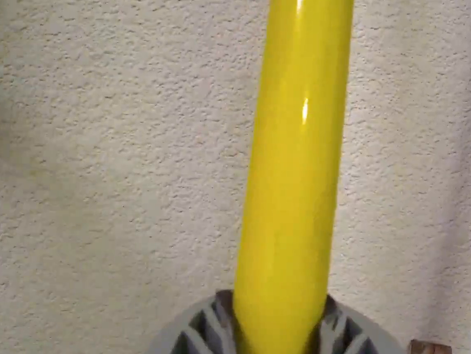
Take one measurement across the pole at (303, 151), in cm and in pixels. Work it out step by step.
Actual size ≈ 2.5 cm
Edge pixels: (251, 146), (340, 156)
Size in pixels = √((340 - 251)² + (156 - 146)²) = 90 px
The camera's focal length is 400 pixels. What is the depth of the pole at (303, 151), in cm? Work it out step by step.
Distance = focal length × actual size / size in pixels = 400 × 2.5 / 90 = 11.1 cm
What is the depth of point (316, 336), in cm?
10.8
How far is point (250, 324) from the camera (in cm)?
10.5
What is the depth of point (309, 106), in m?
0.106
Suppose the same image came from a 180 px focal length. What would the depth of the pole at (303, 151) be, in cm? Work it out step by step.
Distance = focal length × actual size / size in pixels = 180 × 2.5 / 90 = 5.0 cm
